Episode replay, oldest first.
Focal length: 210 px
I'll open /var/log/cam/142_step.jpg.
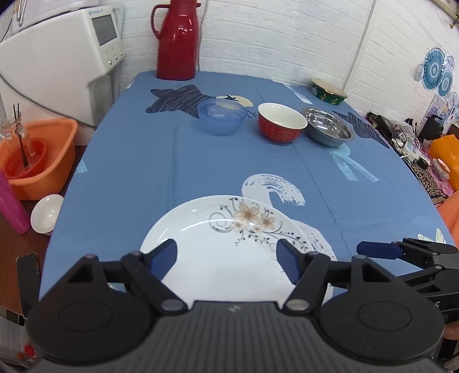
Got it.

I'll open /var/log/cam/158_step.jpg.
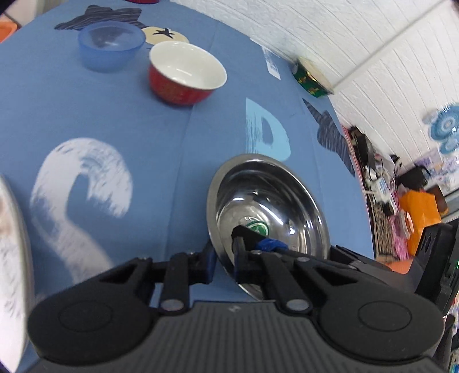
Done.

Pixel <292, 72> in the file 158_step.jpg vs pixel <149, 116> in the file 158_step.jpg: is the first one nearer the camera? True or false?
false
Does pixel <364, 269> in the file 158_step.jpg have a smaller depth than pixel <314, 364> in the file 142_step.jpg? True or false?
false
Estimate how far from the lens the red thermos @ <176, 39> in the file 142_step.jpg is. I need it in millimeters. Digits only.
524
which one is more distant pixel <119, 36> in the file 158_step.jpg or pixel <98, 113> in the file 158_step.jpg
pixel <119, 36> in the file 158_step.jpg
